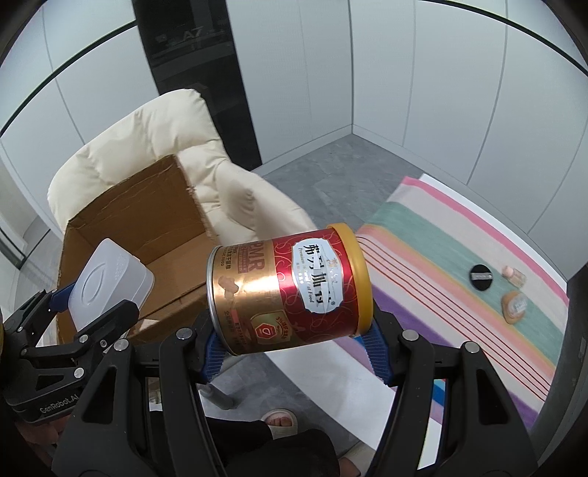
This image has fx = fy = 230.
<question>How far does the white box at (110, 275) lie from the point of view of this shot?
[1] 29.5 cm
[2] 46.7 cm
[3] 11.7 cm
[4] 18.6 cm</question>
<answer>3</answer>
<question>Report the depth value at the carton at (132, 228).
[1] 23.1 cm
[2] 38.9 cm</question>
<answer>2</answer>
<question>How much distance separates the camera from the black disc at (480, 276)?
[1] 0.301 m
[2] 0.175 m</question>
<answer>1</answer>
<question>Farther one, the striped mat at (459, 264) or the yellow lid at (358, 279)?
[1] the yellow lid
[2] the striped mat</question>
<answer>2</answer>
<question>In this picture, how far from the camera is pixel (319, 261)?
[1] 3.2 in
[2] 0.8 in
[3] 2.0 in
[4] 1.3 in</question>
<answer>1</answer>
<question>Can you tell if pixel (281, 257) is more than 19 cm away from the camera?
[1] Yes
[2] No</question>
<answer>2</answer>
